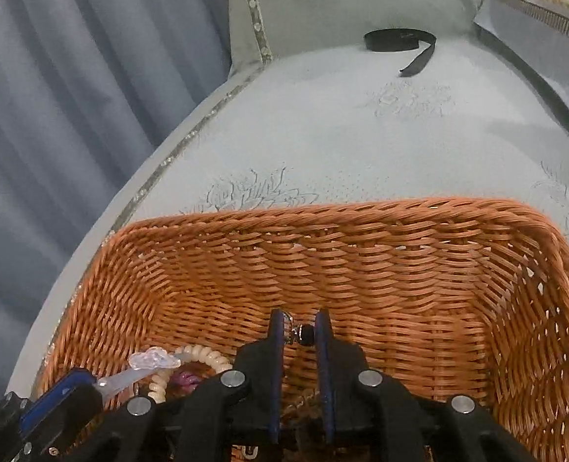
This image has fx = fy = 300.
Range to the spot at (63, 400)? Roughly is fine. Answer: The spot at (63, 400) lies at roughly 92 millimetres from the camera.
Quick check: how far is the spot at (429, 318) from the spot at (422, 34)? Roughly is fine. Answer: A string stretched from the spot at (429, 318) to the spot at (422, 34) would measure 756 millimetres.
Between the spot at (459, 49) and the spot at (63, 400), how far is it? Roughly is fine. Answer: From the spot at (63, 400) to the spot at (459, 49) it is 812 millimetres.
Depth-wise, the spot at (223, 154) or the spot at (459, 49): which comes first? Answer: Depth-wise, of the spot at (223, 154) and the spot at (459, 49), the nearer is the spot at (223, 154).
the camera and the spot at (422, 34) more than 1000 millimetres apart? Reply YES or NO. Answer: NO
